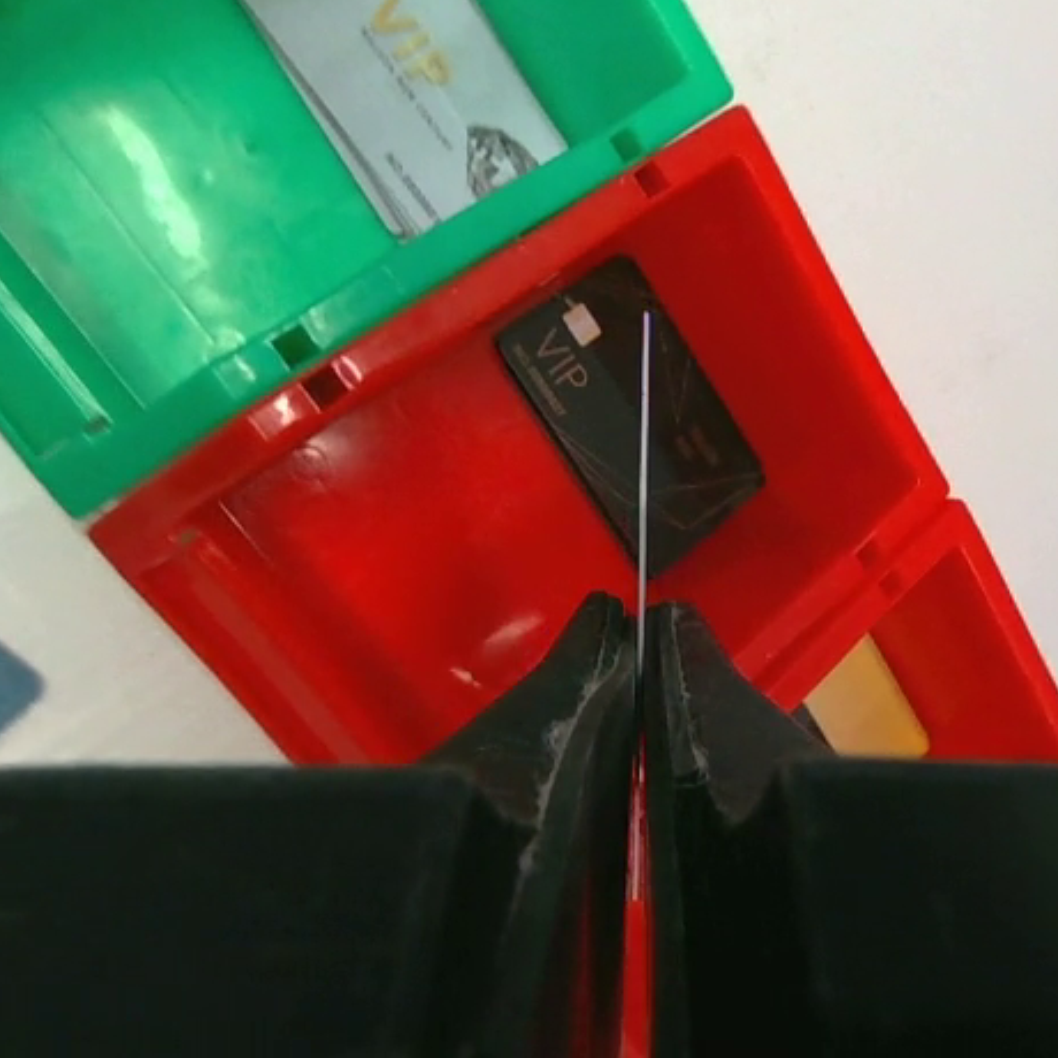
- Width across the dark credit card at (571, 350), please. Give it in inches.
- 2.1 inches
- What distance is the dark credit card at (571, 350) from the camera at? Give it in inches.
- 10.9 inches
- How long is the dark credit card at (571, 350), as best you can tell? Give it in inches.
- 3.6 inches
